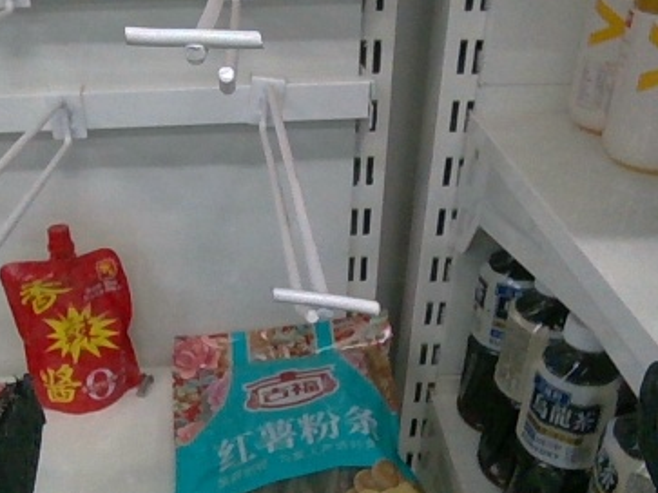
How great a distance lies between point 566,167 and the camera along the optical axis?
19.92 inches

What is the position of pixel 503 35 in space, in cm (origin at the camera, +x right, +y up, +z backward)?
(13.3, 16.4, -57.5)

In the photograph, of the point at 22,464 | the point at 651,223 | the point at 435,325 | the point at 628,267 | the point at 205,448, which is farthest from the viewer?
the point at 435,325

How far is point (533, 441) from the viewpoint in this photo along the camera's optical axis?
536 mm

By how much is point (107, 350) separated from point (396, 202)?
286mm

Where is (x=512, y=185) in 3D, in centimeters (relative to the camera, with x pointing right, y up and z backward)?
(12.4, 4.2, -51.0)

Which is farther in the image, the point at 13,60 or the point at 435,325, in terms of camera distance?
the point at 435,325

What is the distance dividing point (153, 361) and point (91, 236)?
137mm

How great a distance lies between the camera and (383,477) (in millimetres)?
511

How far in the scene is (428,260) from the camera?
2.213ft

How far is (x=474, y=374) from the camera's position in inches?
26.85

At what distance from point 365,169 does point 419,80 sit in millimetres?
86

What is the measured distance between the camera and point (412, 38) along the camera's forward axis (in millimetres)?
595

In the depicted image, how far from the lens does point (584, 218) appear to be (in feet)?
1.444

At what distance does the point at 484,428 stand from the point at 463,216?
0.193m

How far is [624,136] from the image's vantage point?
0.497 metres

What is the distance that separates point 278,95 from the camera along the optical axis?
0.540 meters

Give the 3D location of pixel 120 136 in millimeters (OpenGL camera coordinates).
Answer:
(-166, 87, -565)

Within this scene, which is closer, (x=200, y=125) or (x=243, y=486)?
(x=243, y=486)

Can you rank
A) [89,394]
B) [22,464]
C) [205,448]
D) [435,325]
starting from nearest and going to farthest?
[22,464]
[205,448]
[89,394]
[435,325]

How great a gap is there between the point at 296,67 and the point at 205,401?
0.944ft

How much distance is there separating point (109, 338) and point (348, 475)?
0.238 meters
